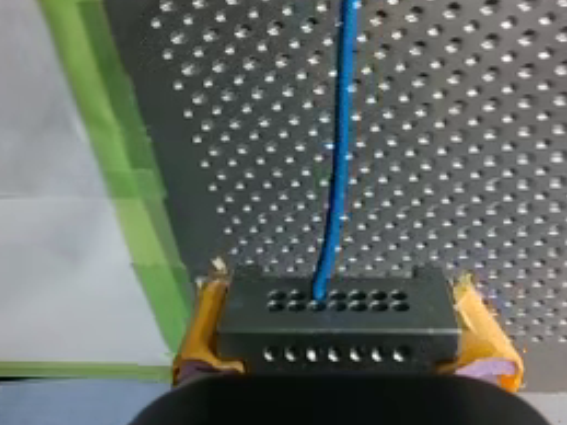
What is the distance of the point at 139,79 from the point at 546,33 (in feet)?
0.80

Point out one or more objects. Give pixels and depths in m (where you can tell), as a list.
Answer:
- cable (340,130)
- black connector (340,331): 0.109 m

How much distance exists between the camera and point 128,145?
45.8 centimetres

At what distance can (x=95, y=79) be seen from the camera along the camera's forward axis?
1.408 feet

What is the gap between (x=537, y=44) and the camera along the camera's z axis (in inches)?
14.18

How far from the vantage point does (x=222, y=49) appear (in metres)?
0.40

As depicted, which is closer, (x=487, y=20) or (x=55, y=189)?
(x=487, y=20)

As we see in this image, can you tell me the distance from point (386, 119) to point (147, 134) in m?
0.16

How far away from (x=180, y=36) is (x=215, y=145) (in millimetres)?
77

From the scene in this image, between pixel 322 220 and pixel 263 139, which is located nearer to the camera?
pixel 263 139

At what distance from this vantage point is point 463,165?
1.376 ft

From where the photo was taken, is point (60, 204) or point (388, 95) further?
point (60, 204)

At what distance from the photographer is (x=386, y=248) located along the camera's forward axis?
0.47 metres

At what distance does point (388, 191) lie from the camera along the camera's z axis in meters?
0.44

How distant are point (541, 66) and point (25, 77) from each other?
32.3 centimetres

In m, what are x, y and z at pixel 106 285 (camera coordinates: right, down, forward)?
(-0.147, 0.061, 0.559)

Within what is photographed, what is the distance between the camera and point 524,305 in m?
0.48

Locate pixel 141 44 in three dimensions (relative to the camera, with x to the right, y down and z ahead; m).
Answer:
(-0.086, -0.102, 0.407)
